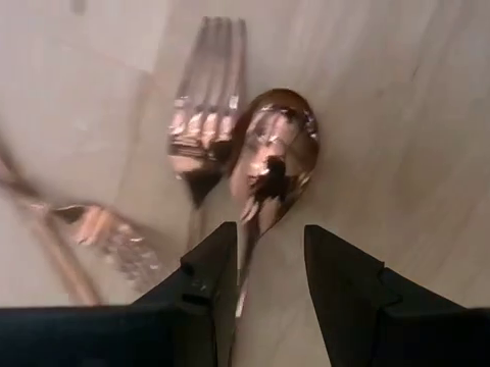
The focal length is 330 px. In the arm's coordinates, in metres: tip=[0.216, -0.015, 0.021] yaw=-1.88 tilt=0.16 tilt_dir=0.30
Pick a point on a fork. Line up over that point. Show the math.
Fork: pixel (209, 112)
Going straight down, the gripper lands at: (273, 216)
Gap right in the picture ≈ -0.026 m
Gap up in the picture ≈ 0.042 m
Picture right, in the arm's axes = (cos(yaw), sin(yaw)) = (cos(-1.88), sin(-1.88)) = (-0.304, -0.953)
Picture up, in the arm's axes = (-sin(yaw), cos(yaw)) = (0.953, -0.304)
Move = gap right × picture right + gap up × picture up = -0.026 × (-0.304, -0.953) + 0.042 × (0.953, -0.304) = (0.048, 0.012) m
New position = tip + move = (0.216, -0.015) + (0.048, 0.012) = (0.264, -0.003) m
Distance to move = √(0.048² + 0.012²) = 0.049 m
Already lined up (within 0.02 m)? 0.049 ≥ 0.02, so no
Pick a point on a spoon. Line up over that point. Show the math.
Spoon: pixel (273, 153)
Going straight down, the gripper lands at: (273, 216)
Gap right in the picture ≈ 0.000 m
Gap up in the picture ≈ 0.026 m
Picture right, in the arm's axes = (cos(yaw), sin(yaw)) = (cos(-1.88), sin(-1.88)) = (-0.304, -0.953)
Picture up, in the arm's axes = (-sin(yaw), cos(yaw)) = (0.953, -0.304)
Move = gap right × picture right + gap up × picture up = 0.000 × (-0.304, -0.953) + 0.026 × (0.953, -0.304) = (0.025, -0.008) m
New position = tip + move = (0.216, -0.015) + (0.025, -0.008) = (0.241, -0.023) m
Distance to move = √(0.025² + (-0.008)²) = 0.026 m
Already lined up (within 0.02 m)? 0.026 ≥ 0.02, so no
